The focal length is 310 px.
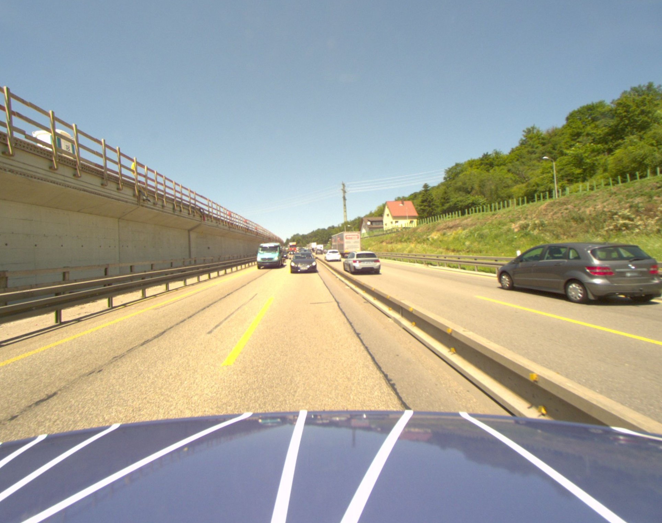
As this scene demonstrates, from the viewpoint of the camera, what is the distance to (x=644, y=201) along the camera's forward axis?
2406 centimetres

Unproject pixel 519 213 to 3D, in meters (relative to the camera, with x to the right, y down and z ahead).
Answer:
(20.58, -5.35, 36.73)

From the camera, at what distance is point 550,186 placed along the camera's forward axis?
158 ft

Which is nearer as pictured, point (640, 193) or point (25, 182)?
point (25, 182)

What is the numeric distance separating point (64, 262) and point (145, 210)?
17.2 feet

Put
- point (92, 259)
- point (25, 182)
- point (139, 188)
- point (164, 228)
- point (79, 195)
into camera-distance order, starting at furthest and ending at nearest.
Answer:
point (164, 228) > point (139, 188) > point (92, 259) > point (79, 195) > point (25, 182)

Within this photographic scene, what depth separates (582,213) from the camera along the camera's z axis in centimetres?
2829

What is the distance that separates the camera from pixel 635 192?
2612cm

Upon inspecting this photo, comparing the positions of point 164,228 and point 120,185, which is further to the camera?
point 164,228

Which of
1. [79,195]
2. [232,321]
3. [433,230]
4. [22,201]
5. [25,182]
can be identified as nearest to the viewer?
[232,321]

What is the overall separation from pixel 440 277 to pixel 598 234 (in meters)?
15.4

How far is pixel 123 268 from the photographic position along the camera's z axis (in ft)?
51.2

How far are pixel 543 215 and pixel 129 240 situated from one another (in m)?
35.4

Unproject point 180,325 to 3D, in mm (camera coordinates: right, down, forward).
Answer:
(-3582, 1508, 7076)

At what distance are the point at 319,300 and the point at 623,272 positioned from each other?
294 inches

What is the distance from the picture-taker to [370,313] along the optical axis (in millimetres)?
8296

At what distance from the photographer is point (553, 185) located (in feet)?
157

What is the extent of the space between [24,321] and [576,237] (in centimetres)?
3308

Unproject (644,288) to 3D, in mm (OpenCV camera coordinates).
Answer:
(6379, 543, 7094)

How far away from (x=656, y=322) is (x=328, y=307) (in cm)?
710

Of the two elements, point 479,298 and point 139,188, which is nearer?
point 479,298

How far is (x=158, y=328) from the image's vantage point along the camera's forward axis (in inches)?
269

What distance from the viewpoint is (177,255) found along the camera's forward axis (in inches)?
888
